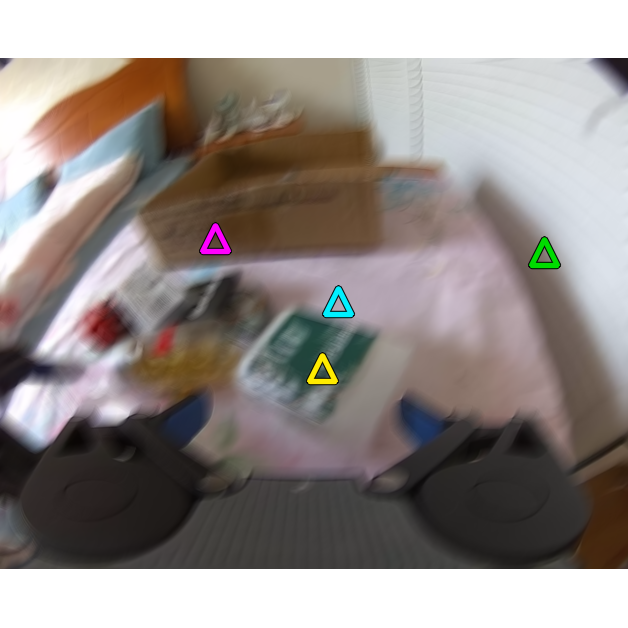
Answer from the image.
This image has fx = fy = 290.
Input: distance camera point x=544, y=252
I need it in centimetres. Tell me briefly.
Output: The camera is separated from point x=544, y=252 by 30.0 centimeters.
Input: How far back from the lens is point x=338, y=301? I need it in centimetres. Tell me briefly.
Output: Point x=338, y=301 sits 23.3 centimeters from the camera.
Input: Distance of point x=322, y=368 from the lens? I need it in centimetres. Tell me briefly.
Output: Along the camera's viewing axis, point x=322, y=368 is 14.7 centimeters out.
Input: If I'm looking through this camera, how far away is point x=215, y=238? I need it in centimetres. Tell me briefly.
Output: In camera coordinates, point x=215, y=238 has a depth of 27.4 centimeters.
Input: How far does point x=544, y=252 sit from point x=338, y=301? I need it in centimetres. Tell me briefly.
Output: The vector from point x=338, y=301 to point x=544, y=252 has a length of 33.0 centimeters.
